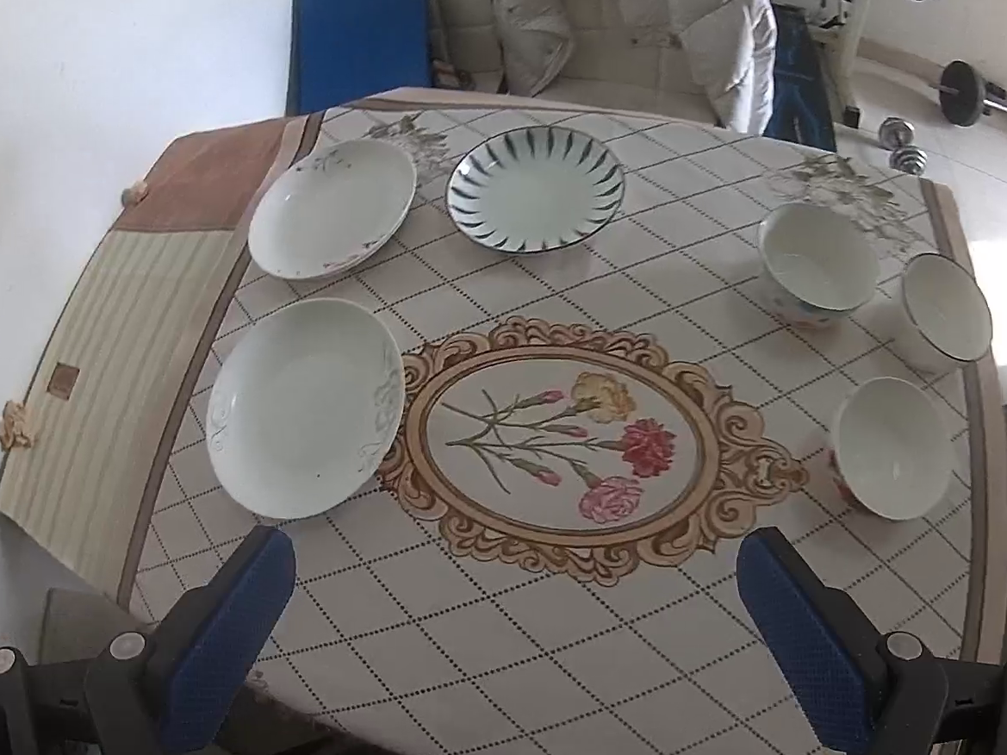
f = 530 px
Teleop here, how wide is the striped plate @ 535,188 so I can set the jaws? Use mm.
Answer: ~188mm
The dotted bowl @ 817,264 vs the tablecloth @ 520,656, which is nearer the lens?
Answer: the tablecloth
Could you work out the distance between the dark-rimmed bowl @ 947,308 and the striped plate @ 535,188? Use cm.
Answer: ~45.0cm
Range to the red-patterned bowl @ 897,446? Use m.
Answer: ~0.357m
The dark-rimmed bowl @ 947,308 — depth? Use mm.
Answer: ~393mm
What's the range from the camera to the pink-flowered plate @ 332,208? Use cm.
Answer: ~57.5cm
